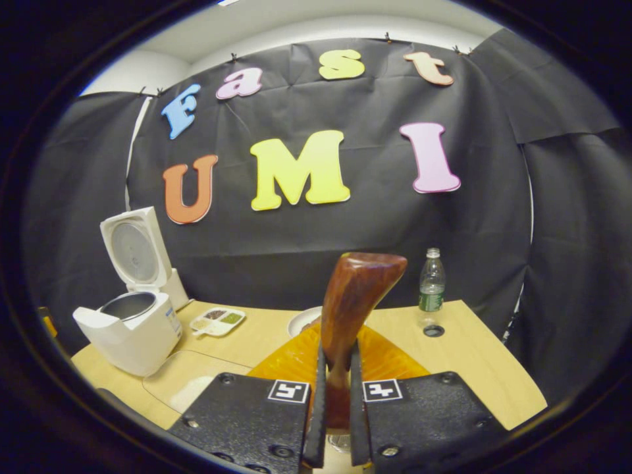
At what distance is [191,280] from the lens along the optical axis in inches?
29.98

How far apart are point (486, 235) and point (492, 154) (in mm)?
362

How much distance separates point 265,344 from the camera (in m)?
0.468

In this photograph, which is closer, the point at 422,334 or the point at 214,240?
the point at 422,334

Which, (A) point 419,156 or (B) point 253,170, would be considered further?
(B) point 253,170

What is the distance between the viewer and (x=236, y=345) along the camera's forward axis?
0.457m

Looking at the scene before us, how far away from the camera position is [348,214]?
67.2 centimetres

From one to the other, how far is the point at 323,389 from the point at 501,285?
92.5cm

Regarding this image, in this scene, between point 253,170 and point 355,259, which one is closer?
point 355,259

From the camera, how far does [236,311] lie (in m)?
0.646

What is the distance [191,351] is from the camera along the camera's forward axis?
15.83 inches

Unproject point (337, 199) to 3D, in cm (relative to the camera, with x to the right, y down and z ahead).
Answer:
(6.8, -14.0, 67.5)

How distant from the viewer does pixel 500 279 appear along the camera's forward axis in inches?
22.92

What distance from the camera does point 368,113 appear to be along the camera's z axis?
62.5 cm

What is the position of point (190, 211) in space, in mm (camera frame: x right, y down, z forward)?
(-504, -116, 729)

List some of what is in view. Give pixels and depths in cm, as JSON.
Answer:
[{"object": "wooden spoon", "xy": [351, 309], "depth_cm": 8.6}]

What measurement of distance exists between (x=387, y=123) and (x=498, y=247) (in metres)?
0.666

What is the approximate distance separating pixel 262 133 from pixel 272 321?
29.70 inches
